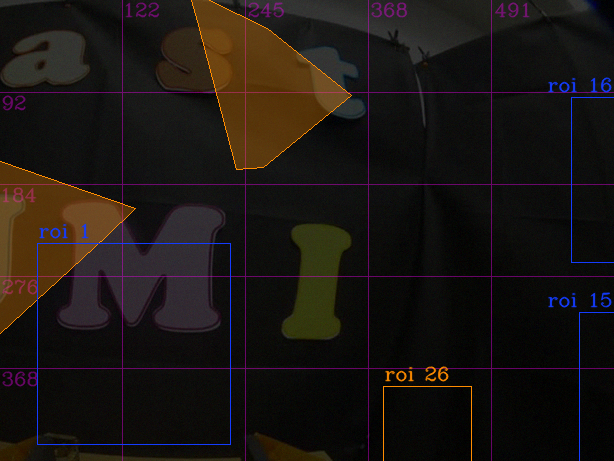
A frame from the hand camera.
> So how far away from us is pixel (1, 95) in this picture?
67 centimetres.
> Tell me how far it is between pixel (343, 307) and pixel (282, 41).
86 centimetres.
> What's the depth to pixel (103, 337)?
70 centimetres.
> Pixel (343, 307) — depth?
96 centimetres.
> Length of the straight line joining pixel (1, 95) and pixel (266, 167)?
69 centimetres.
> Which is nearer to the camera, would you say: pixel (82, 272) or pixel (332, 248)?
Pixel (82, 272).
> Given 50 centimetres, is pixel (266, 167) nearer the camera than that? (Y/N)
N.
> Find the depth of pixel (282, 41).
103 centimetres.
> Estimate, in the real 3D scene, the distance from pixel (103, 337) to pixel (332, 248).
59 centimetres.
